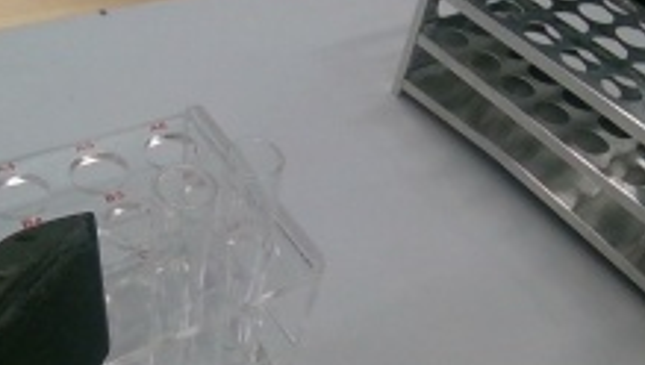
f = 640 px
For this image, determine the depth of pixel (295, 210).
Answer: approximately 298 mm
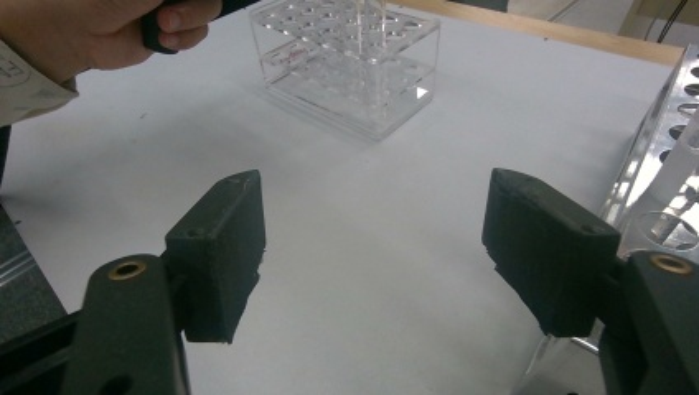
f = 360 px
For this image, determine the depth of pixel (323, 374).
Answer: approximately 179 mm
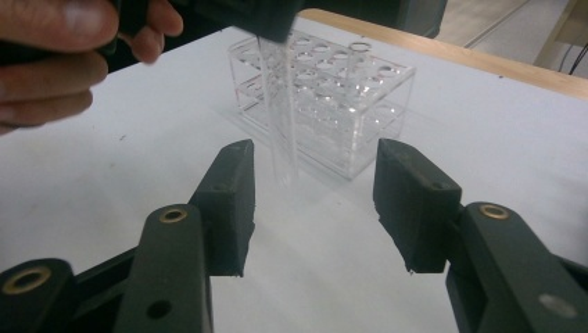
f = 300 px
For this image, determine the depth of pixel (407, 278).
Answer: approximately 198 mm
